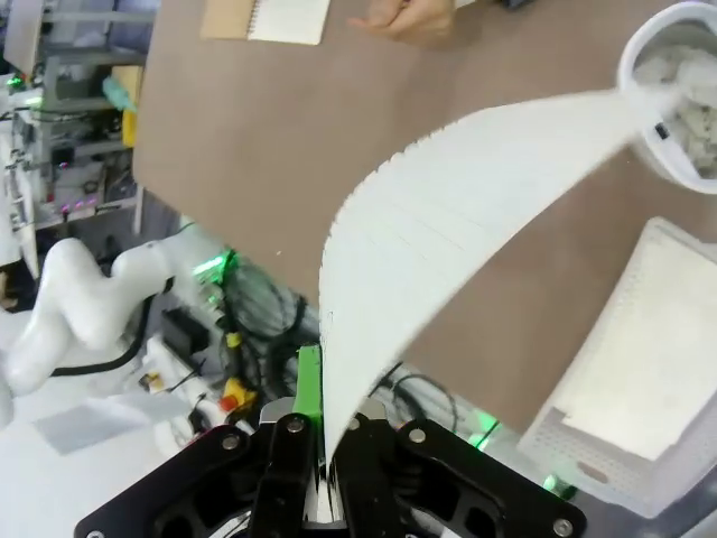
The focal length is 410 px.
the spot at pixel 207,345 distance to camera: 105 centimetres
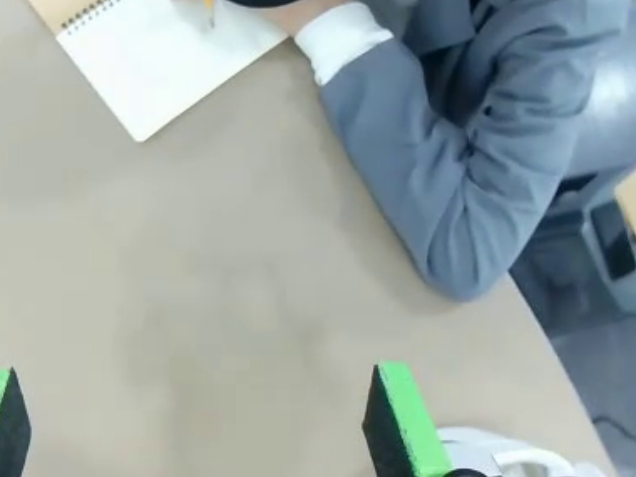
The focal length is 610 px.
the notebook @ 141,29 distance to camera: 55 centimetres
